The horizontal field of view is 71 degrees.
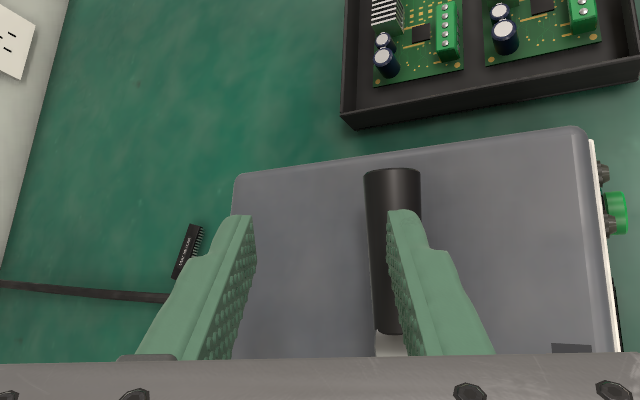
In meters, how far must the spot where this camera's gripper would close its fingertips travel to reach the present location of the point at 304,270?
0.09

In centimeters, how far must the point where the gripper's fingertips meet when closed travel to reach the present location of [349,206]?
8.3

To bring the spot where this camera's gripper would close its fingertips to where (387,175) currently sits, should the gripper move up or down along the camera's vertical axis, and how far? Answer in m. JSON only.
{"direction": "up", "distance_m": 0.024}

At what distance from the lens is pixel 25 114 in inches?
23.49

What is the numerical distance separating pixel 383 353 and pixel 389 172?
0.248ft

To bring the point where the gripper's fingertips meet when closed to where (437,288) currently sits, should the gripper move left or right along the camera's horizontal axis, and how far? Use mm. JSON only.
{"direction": "right", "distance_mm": 29}

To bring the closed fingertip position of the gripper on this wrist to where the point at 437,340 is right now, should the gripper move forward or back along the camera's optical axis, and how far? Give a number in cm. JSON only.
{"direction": "back", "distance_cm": 6.7}

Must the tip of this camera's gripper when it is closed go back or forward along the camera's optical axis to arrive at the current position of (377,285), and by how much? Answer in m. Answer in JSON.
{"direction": "forward", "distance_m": 0.029}

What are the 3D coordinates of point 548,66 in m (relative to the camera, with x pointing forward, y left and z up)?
(0.301, -0.153, 0.089)

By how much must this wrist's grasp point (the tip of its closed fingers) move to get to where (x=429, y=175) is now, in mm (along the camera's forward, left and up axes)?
(64, -55, 26)

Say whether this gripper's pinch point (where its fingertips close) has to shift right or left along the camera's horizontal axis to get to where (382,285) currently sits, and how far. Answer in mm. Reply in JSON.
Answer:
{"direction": "right", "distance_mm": 26}

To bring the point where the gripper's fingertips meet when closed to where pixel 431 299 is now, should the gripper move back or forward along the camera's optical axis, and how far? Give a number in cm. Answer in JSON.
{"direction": "back", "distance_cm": 5.5}

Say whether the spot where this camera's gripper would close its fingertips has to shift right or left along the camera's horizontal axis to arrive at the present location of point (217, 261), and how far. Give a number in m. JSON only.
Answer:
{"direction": "left", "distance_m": 0.030}

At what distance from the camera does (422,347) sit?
0.10 meters

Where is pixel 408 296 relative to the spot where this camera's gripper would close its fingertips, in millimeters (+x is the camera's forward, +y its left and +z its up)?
(-48, -22, -11)

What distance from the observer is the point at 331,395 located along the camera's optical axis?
0.07 m

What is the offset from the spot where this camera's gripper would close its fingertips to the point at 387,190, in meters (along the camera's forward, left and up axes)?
(0.029, -0.028, 0.017)

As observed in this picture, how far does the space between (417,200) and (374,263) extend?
1.30 inches

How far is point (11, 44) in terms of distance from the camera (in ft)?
1.91
